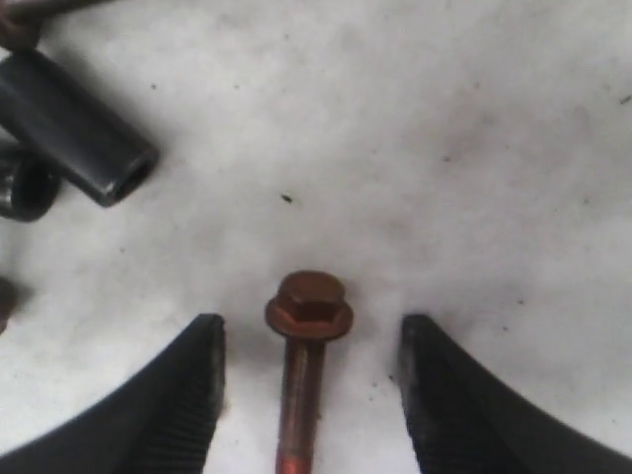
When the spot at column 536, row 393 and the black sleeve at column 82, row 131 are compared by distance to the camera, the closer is the black sleeve at column 82, row 131.
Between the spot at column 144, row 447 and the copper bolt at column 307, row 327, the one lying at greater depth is the copper bolt at column 307, row 327.
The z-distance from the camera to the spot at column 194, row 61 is 10.9 cm.
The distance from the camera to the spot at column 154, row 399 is 7.8 cm.
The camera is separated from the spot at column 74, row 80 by 10.2 cm.
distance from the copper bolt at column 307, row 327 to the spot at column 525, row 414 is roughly 4.7 cm
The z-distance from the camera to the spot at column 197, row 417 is 9.4 cm.
